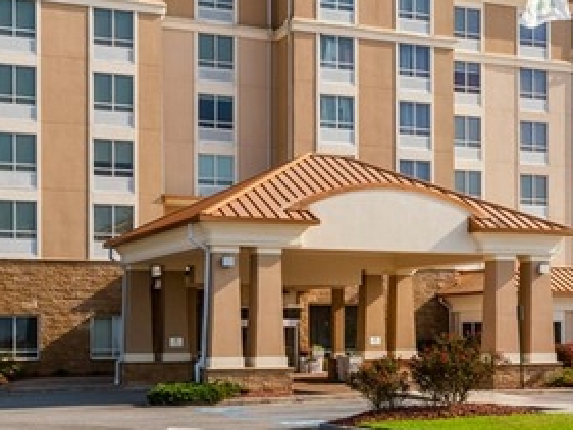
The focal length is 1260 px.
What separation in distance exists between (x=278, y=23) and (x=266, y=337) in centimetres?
2265

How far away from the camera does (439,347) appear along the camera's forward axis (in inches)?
1018

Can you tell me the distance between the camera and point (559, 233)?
36.8m

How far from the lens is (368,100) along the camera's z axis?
175 ft

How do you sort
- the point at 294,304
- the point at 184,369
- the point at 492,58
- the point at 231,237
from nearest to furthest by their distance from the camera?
the point at 231,237 < the point at 184,369 < the point at 294,304 < the point at 492,58

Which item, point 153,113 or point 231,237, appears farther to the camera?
point 153,113

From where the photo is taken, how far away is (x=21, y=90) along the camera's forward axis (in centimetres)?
4821

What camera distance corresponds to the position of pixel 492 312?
36.7 m

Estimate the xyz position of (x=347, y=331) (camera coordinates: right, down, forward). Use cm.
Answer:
(264, 501, 5426)

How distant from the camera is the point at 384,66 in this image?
176 feet

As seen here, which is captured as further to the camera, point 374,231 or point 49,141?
point 49,141

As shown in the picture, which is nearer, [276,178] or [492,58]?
[276,178]

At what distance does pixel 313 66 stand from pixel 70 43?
9.88m

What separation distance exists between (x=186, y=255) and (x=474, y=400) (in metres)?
10.7

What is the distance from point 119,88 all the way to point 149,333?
11734mm

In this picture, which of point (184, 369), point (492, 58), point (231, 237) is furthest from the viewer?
point (492, 58)

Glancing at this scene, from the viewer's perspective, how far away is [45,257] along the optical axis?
48102 millimetres

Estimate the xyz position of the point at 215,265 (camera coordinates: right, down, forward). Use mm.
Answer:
(-1861, 1340, 33286)

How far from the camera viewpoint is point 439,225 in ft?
117

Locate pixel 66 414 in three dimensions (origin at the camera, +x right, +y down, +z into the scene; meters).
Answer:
(-5.06, 4.61, 29.40)

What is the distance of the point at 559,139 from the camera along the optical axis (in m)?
60.2

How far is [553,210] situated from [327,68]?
46.8 feet

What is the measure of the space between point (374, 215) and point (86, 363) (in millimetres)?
17378
